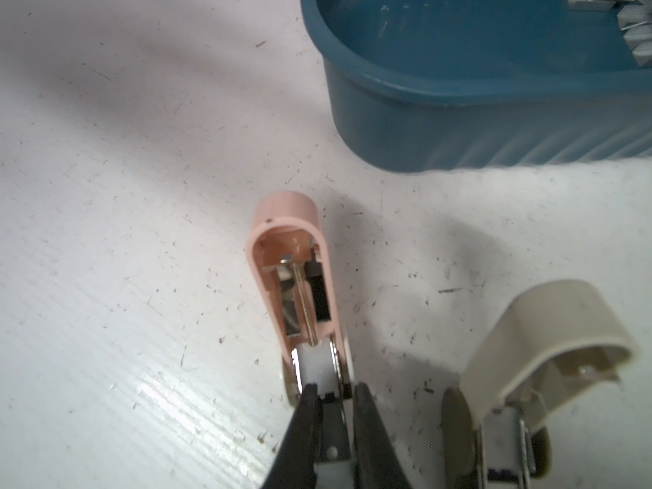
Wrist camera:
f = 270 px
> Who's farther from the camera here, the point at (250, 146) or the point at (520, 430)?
the point at (250, 146)
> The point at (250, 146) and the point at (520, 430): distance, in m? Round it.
0.17 metres
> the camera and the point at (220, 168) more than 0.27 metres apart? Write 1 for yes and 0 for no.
0
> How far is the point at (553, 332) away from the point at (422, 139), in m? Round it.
0.08 metres
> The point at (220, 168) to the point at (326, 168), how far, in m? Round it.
0.06 metres
